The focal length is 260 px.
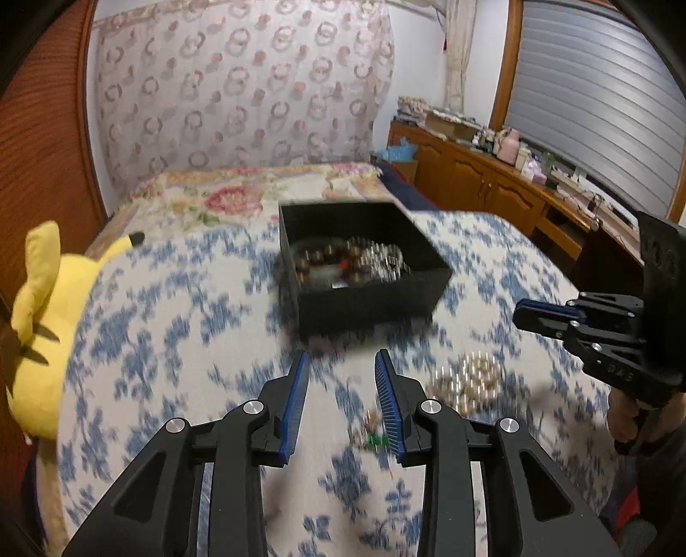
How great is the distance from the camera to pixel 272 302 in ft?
0.77

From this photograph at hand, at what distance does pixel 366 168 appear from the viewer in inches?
53.42

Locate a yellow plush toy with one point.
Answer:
[39,326]

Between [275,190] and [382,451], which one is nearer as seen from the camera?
[382,451]

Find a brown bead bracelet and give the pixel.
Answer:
(326, 259)

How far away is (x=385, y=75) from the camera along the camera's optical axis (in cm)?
157.6

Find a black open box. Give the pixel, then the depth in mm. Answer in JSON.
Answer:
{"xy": [364, 296], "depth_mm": 190}

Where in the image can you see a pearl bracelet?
(470, 381)

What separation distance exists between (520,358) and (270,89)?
2.08m

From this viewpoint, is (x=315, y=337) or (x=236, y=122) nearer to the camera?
(x=315, y=337)

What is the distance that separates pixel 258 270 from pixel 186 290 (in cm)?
7.8

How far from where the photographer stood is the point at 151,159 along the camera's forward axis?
4.583 ft

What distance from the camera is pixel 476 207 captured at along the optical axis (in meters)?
1.41

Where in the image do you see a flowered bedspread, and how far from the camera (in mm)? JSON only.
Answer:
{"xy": [266, 188], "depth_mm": 1076}

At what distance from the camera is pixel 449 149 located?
1.47 m

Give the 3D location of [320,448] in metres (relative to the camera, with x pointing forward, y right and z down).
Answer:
(0.149, -0.014, 0.102)

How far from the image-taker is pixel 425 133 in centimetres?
163.1

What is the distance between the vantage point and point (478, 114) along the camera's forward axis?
1.52 meters

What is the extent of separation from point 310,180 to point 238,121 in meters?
1.00

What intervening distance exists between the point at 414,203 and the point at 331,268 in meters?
1.00

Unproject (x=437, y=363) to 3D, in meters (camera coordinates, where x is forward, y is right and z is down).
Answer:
(0.206, 0.080, 0.060)

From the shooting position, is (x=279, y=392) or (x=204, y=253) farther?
(x=204, y=253)
